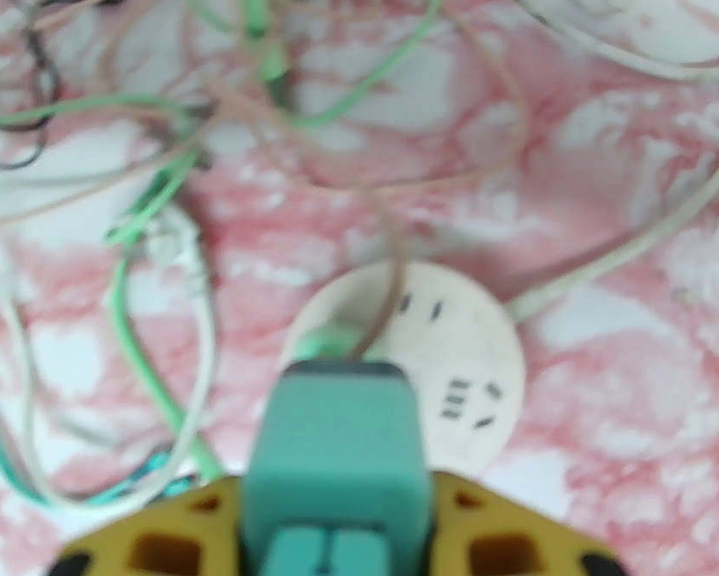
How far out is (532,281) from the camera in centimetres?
25.0

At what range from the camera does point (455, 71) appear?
252 millimetres

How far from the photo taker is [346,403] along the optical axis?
0.092 m

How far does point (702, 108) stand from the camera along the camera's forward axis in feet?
0.774

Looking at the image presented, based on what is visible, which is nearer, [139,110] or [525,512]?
[525,512]

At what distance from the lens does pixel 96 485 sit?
281 mm

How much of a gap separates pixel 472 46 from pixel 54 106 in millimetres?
229

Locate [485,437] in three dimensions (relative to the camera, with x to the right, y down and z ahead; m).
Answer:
(0.051, 0.062, 0.226)

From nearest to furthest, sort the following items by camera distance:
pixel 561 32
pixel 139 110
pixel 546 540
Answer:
pixel 546 540, pixel 561 32, pixel 139 110

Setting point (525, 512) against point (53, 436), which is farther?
point (53, 436)

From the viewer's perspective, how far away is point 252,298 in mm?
267

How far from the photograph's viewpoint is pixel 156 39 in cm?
27.2

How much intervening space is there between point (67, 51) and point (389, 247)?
21.7 cm

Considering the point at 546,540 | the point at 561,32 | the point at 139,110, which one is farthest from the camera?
the point at 139,110

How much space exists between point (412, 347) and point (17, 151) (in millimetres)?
249

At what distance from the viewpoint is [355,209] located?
26.0cm

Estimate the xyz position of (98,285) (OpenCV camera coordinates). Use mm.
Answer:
(-135, 1, 278)

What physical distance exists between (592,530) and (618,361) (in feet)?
0.284

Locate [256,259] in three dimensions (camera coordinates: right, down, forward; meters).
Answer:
(-0.048, -0.013, 0.266)

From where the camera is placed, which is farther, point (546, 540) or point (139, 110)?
point (139, 110)

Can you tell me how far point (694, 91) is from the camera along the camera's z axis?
236 mm

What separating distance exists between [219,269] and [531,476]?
6.98 inches

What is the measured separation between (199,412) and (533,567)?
0.217 metres
